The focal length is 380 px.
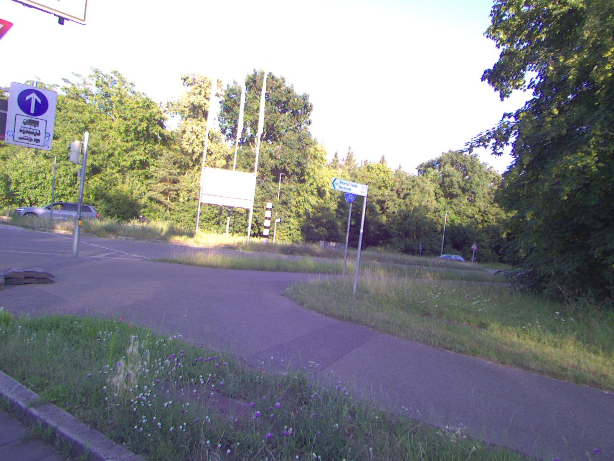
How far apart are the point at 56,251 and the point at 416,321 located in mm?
11486

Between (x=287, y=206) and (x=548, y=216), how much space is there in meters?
40.9

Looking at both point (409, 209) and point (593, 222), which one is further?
point (409, 209)

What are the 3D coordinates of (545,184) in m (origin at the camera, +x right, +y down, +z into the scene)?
(5.06, -0.93, 8.21)

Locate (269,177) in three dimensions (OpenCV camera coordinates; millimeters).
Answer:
(-4787, -6407, 47787)

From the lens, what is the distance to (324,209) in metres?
62.7

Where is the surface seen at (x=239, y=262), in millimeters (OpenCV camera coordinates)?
(-2338, 1081, 13029)

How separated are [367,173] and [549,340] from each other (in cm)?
6898

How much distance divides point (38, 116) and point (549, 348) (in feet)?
27.9

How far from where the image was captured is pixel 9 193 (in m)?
37.6

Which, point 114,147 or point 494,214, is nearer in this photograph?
point 114,147

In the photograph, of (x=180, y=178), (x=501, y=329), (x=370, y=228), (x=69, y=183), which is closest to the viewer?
(x=501, y=329)

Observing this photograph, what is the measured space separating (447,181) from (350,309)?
69794 millimetres

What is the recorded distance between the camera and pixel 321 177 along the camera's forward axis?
5521cm

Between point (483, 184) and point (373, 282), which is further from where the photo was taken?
point (483, 184)

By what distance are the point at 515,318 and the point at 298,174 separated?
45.7 metres

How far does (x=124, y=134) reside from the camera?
49179 mm

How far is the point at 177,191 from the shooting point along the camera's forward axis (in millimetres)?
46652

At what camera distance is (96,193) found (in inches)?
1519

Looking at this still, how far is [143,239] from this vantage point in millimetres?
19641

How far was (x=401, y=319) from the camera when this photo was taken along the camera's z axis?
6.93 metres

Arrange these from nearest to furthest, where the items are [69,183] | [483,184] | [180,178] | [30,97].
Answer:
[30,97] → [69,183] → [180,178] → [483,184]

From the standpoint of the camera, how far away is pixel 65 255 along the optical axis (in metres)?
11.6
